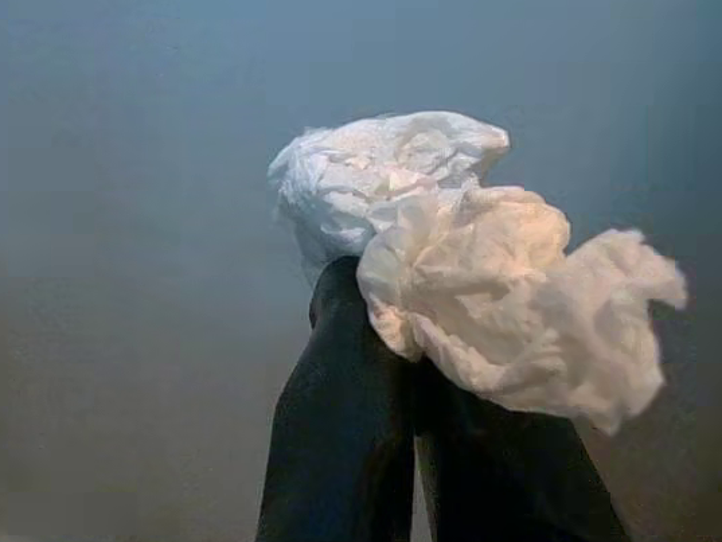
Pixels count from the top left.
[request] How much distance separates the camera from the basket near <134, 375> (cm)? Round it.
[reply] No basket in this image.
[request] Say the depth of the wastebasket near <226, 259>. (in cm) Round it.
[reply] Not found.
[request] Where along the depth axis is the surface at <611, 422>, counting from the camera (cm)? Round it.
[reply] 6
